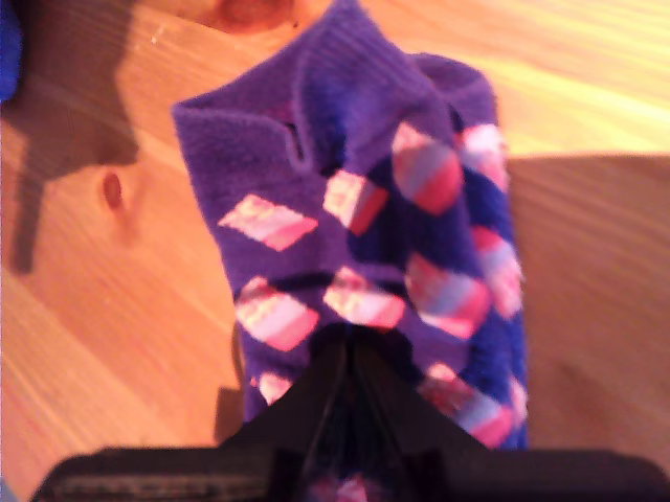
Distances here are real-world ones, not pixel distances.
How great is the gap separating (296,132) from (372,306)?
4.7 cm

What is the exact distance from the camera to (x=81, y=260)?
211 millimetres

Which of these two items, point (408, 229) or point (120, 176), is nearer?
point (408, 229)

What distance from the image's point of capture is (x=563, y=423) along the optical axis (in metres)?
0.117

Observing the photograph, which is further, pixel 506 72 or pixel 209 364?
pixel 209 364

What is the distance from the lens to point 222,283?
172 millimetres

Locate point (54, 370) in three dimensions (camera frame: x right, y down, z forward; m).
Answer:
(-0.129, 0.054, 0.215)

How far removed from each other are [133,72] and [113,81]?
0.041 ft

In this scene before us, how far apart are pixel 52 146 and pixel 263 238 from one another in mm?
155

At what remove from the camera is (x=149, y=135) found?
0.194m

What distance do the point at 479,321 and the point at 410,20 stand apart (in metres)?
0.093

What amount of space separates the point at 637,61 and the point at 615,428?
8.7cm

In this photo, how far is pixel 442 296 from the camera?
105mm

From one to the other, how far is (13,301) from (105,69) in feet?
0.400

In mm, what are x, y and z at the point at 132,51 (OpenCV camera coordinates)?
(-88, -84, 201)

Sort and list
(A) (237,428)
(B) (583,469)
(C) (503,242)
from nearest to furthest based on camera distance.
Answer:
(B) (583,469) → (C) (503,242) → (A) (237,428)

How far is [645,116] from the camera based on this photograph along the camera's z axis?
112 millimetres

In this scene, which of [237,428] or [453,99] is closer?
[453,99]

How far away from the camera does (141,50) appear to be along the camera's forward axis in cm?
19.8

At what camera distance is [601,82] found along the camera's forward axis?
11.7 centimetres

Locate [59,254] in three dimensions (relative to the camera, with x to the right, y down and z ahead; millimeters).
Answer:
(-129, 2, 219)

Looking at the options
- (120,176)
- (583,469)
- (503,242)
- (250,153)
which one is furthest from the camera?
(120,176)

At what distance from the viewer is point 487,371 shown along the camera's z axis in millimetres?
105
